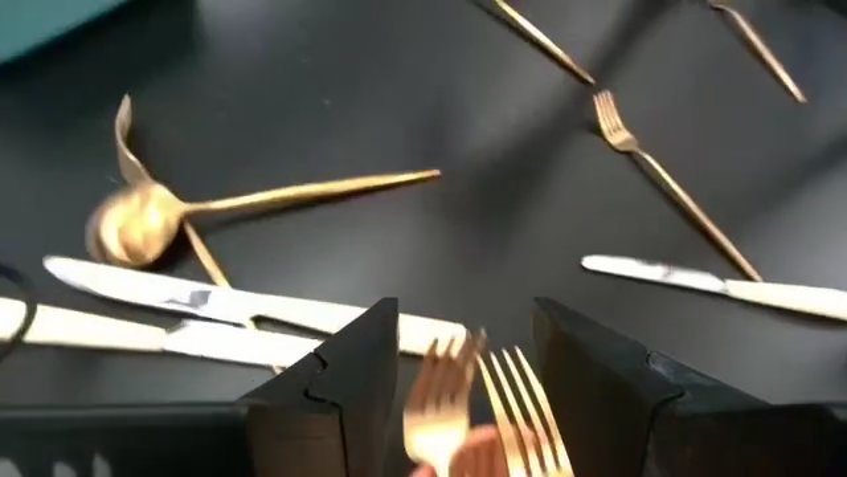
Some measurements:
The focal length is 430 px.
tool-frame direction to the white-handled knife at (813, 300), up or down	Down
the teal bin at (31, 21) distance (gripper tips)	0.334 meters
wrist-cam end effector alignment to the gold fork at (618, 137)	Right 0.143 meters; up 0.018 meters
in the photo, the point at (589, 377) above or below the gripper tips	Below
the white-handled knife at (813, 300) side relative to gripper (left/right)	Right
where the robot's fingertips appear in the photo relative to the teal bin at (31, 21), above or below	Below
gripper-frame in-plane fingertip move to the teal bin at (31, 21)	Left 0.254 meters; up 0.093 meters
